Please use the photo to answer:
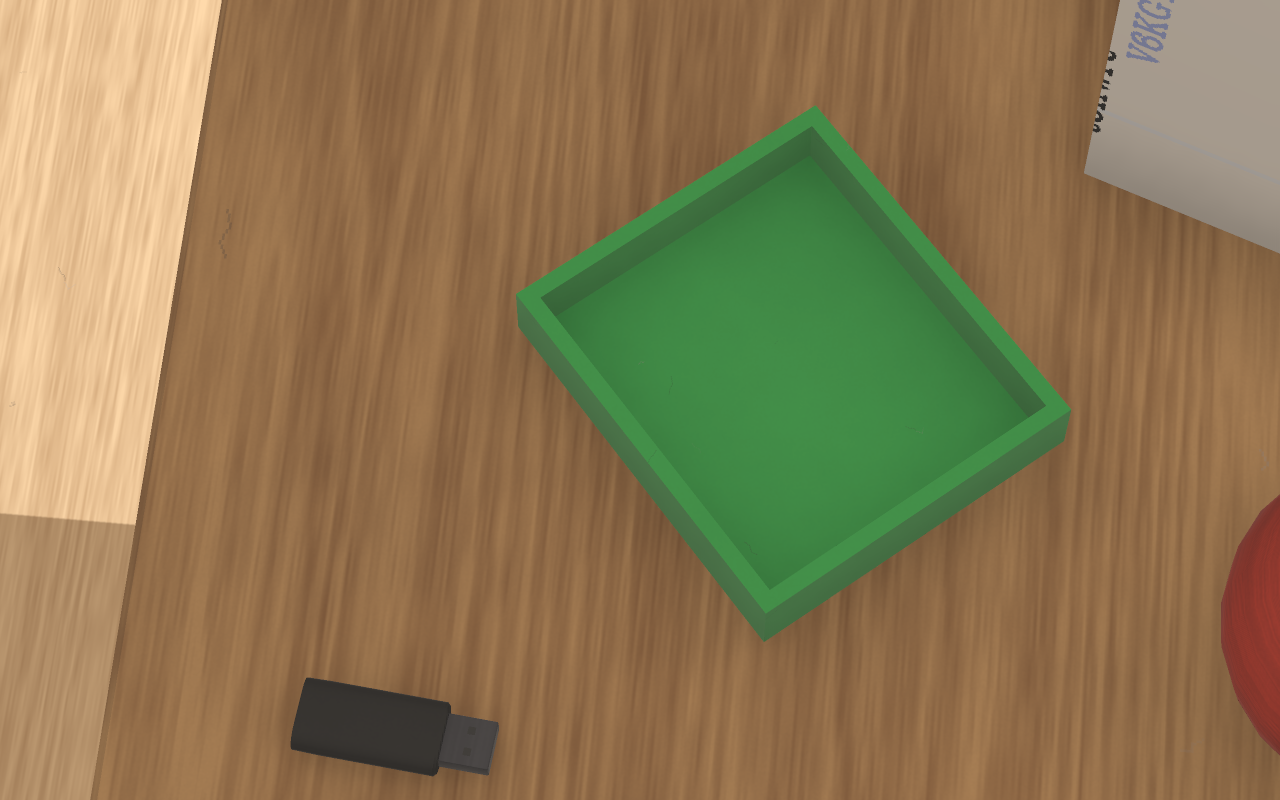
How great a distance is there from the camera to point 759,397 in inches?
36.51

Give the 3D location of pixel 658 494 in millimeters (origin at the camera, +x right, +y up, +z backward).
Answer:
(4, -23, -912)

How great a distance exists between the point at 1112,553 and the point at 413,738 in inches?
6.82

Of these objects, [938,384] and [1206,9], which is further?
[938,384]

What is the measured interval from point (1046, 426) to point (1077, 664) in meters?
0.06

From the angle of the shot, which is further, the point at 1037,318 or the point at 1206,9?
the point at 1037,318

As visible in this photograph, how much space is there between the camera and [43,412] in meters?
1.69

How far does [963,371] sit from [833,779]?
0.359ft

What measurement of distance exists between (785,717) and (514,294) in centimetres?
12.9

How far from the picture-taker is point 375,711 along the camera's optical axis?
0.89 meters

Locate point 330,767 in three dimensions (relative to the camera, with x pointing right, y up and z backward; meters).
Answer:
(-0.072, -0.086, -0.890)

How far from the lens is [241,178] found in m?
0.96

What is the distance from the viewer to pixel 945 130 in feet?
3.16

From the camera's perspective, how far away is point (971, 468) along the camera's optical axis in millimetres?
903

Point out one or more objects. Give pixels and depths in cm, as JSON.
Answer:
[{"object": "USB stick", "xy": [390, 730], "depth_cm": 88.5}]

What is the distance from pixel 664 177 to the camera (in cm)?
95.7

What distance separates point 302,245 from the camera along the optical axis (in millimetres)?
949
